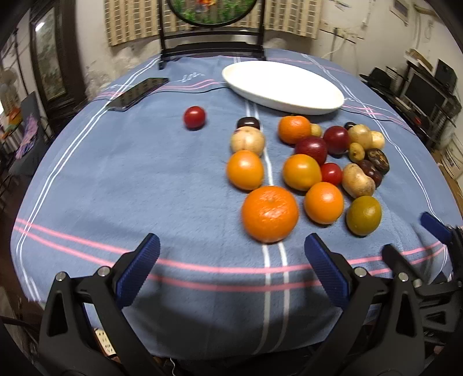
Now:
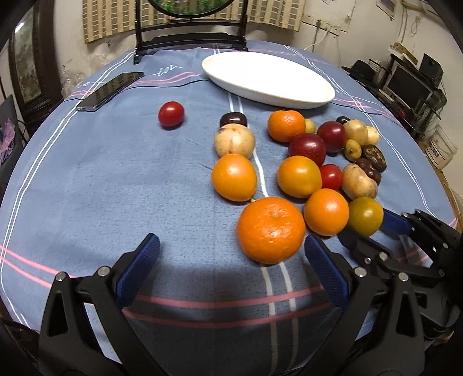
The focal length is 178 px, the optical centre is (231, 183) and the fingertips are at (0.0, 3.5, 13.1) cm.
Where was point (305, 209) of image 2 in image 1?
[305, 200]
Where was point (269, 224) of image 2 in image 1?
[263, 206]
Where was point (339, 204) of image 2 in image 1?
[334, 195]
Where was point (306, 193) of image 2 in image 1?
[306, 186]
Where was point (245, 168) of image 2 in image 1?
[253, 162]
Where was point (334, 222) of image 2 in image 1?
[329, 211]
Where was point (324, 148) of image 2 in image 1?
[325, 148]
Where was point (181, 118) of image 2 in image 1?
[203, 120]
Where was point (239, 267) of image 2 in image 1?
[243, 243]
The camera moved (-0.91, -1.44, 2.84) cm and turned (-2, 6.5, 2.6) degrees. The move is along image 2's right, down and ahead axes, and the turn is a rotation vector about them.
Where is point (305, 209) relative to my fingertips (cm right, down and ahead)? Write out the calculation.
Same point in image 1: (305, 200)
Lens distortion: small
Without the rotation = (305, 200) rotated by (2, -6.5, -2.6) degrees = (283, 190)
Parallax in x = 283 - 305 = -22 px
Pixels from centre = 283 - 231 = 52 px
Depth = (focal length · move right - pixels from centre · move ahead) / parallax = (178 · (-0.91) - 52 · 2.84) / (-22) = (-161.98 - 147.68) / (-22) = -309.66 / (-22) = 14.1 cm
Right of the camera ≈ 6.3 cm
Down from the camera ≈ 2.2 cm
From the fingertips = (right, down, depth) - fingertips = (6.3, 2.2, 14.1) - (0.0, 3.5, 13.1) = (6.3, -1.3, 1.0) cm
Between the fingers? no
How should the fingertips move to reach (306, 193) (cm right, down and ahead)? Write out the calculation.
Same point in image 1: (306, 186)
Lens distortion: small
Without the rotation = (306, 186) rotated by (2, -6.5, -2.6) degrees = (283, 177)
Parallax in x = 283 - 306 = -23 px
Pixels from centre = 283 - 231 = 52 px
Depth = (focal length · move right - pixels from centre · move ahead) / parallax = (178 · (-0.91) - 52 · 2.84) / (-23) = (-161.98 - 147.68) / (-23) = -309.66 / (-23) = 13.5 cm
Right of the camera ≈ 6.1 cm
Down from the camera ≈ 0.8 cm
From the fingertips = (right, down, depth) - fingertips = (6.1, 0.8, 13.5) - (0.0, 3.5, 13.1) = (6.1, -2.7, 0.4) cm
Between the fingers? no
